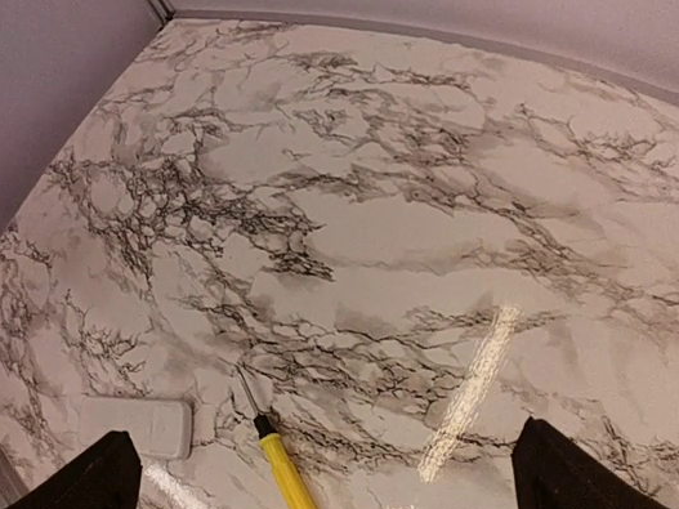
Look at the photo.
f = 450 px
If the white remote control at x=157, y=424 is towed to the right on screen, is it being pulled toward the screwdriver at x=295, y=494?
yes
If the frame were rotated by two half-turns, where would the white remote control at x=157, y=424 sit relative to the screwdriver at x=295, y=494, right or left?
left
